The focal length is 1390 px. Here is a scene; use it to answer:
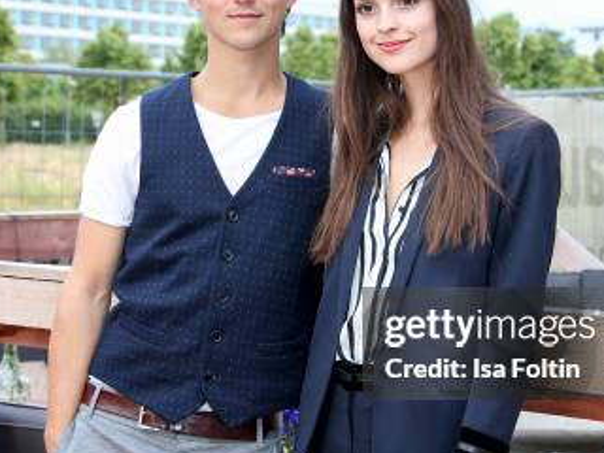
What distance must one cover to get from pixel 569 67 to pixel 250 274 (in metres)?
66.8

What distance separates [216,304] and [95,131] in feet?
23.7

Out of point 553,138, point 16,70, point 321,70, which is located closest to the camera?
point 553,138

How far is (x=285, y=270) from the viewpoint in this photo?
206 cm

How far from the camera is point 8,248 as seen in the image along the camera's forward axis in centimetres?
607

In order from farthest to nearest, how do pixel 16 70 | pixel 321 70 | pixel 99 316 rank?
1. pixel 321 70
2. pixel 16 70
3. pixel 99 316

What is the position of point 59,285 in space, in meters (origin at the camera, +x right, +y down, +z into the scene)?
(-0.45, 0.11, 2.56)

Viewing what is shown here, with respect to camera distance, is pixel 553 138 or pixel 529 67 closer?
pixel 553 138

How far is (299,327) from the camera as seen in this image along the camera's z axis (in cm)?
209

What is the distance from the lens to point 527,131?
5.92ft

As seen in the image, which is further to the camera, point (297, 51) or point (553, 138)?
point (297, 51)

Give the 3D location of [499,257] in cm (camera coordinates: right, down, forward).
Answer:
(25, 4, 180)

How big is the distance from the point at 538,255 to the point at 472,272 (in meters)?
0.09

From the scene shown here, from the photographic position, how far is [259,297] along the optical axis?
204 cm

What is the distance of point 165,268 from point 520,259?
0.57 meters

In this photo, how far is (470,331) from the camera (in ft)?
5.96

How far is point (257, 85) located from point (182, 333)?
40 cm

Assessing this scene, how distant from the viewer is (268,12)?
2097 mm

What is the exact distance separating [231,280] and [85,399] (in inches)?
12.4

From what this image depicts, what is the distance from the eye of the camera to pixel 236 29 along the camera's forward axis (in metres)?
2.09

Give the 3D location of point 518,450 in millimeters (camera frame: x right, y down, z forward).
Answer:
(989, 1024, 6429)

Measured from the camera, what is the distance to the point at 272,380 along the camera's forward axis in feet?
6.73

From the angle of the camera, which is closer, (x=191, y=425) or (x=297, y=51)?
(x=191, y=425)
